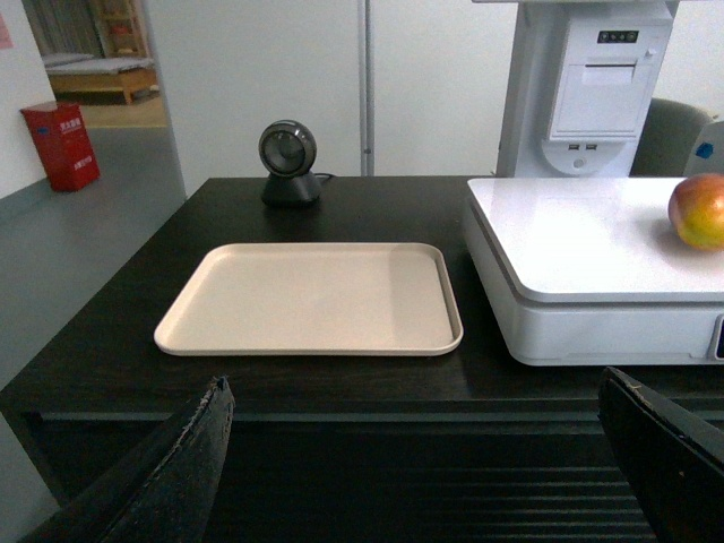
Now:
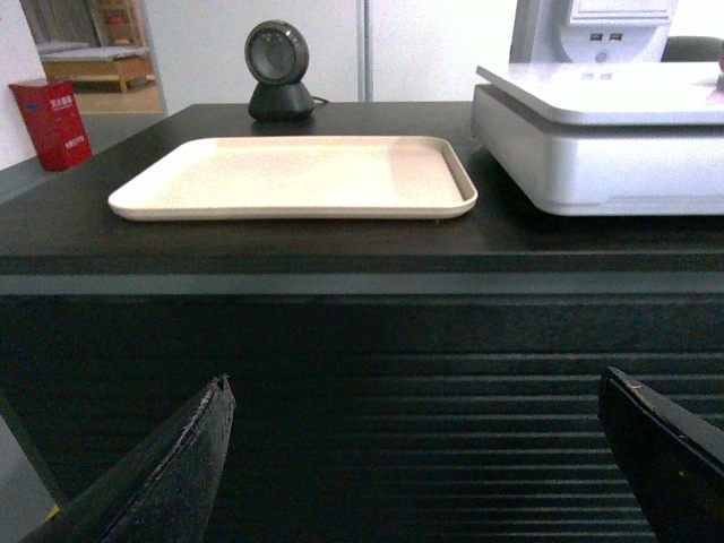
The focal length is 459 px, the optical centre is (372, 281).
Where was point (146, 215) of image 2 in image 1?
[187, 349]
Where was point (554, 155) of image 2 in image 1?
[524, 322]
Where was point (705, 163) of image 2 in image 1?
[644, 330]
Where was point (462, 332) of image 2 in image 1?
[449, 453]
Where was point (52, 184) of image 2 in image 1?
[99, 301]
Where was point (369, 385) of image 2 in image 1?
[373, 491]
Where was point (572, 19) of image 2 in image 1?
[552, 137]
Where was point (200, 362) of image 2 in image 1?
[234, 474]
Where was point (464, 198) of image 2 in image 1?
[452, 333]
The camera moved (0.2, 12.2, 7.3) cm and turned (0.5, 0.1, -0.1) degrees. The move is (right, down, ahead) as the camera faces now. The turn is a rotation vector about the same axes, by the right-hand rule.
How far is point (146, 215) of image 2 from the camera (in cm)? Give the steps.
Same point in image 1: (187, 349)
Lens distortion: small
With the camera's turn undone = (187, 349) rotated by (-0.5, -0.1, 0.1) degrees = (186, 353)
Shift in y = 353 - 215 = 138 px
Pixels from centre = 353 - 281 = 72 px
Depth = (focal length × move down - pixels from centre × move ahead) / shift = (459 × 12.2 - 72 × 7.3) / 138 = (5599.8 - 525.6) / 138 = 5074.2 / 138 = 36.8 cm
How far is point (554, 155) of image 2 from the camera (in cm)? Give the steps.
Same point in image 1: (524, 322)
Lens distortion: small
With the camera's turn undone = (524, 322) rotated by (-0.5, -0.1, 0.1) degrees = (523, 326)
Shift in y = 326 - 155 = 171 px
Pixels from centre = 326 - 281 = 45 px
Depth = (focal length × move down - pixels from centre × move ahead) / shift = (459 × 12.2 - 45 × 7.3) / 171 = (5599.8 - 328.5) / 171 = 5271.3 / 171 = 30.8 cm
